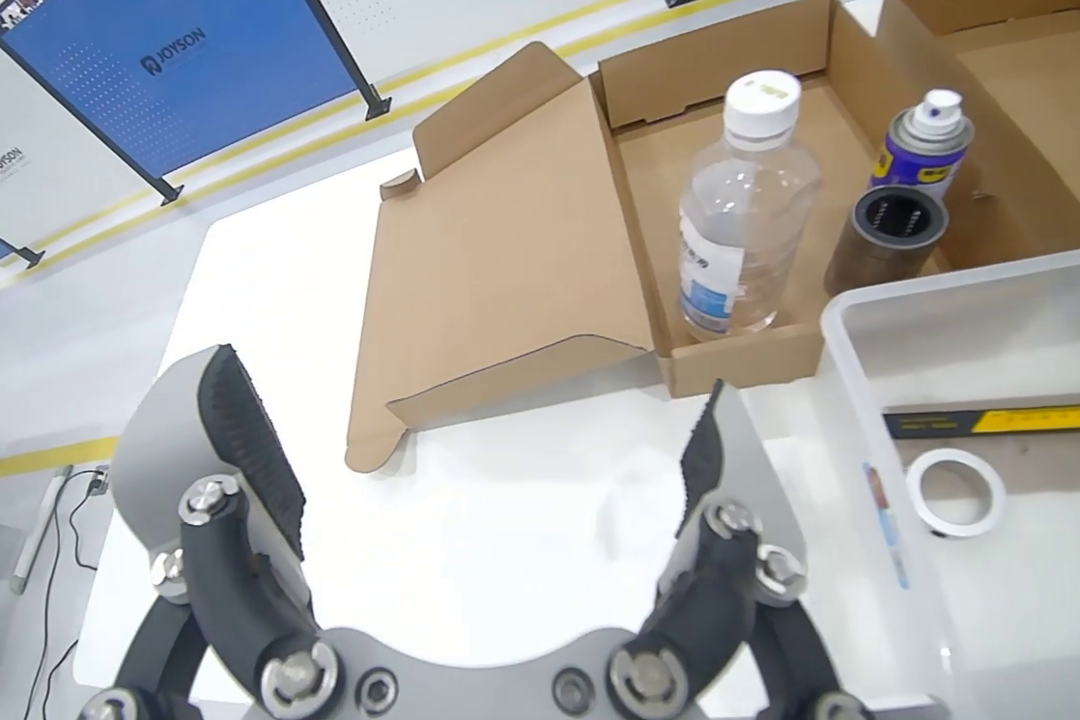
**Question:** For my lab report, what is the width of the white cap at (761,104)?
**Answer:** ~0.030 m

**Question:** Which is nearer in depth, the white cap at (761,104) or the can at (912,160)?
**Answer:** the white cap

**Question:** Please compute the straight-line distance between the white-capped bottle at (753,189) and the white cap at (761,104).
**Answer:** ~0.042 m

**Question:** Give the depth of the white-capped bottle at (753,189) relative to the camera.
**Answer:** ~0.221 m

